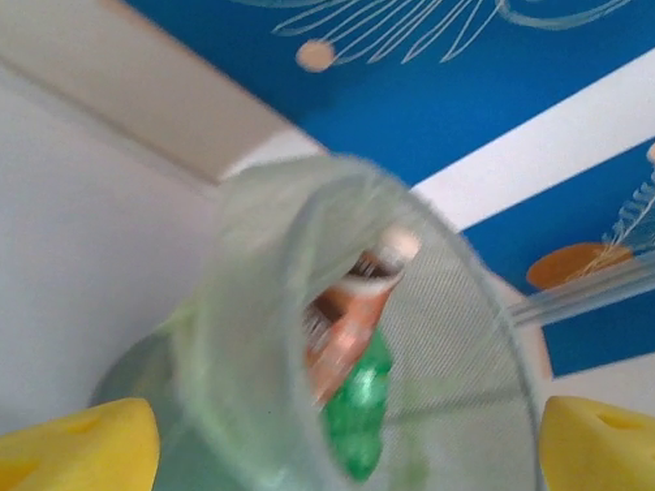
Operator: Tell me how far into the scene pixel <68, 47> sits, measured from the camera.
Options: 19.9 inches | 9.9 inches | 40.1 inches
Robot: 19.9 inches
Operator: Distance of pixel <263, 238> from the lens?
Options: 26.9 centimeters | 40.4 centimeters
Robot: 26.9 centimeters
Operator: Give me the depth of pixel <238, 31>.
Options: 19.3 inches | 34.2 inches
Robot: 19.3 inches
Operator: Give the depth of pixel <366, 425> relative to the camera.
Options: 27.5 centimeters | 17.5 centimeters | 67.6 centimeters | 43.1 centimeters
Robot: 43.1 centimeters
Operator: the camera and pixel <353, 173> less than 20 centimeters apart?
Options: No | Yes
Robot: No
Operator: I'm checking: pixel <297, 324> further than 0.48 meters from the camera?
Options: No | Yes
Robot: No
